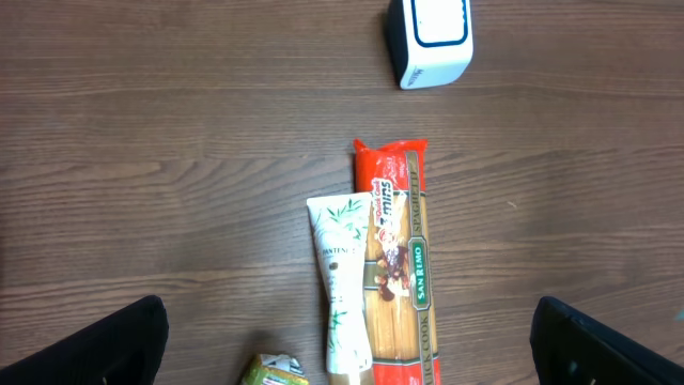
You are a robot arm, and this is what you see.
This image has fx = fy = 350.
The green packet at (274, 369) left of the gripper?
[a] No [b] Yes
b
Looking at this photo, what's the depth of the green packet at (274, 369)?
[a] 334 mm [b] 69 mm [c] 152 mm [d] 31 mm
a
How much more must the gripper move forward for its fingers to be level with the white barcode scanner at (429, 31)?
[a] 808 mm [b] 184 mm [c] 385 mm [d] 1694 mm
c
What planar nudge makes the fingers point straight at the white barcode scanner at (429, 31)?
[a] right: 102 mm; down: 64 mm [b] left: 102 mm; up: 64 mm [c] left: 102 mm; down: 64 mm [d] right: 102 mm; up: 64 mm
d
As the gripper's camera sees it, which way, up or down, to aim at the green packet at (274, 369)?
[a] up [b] down
b
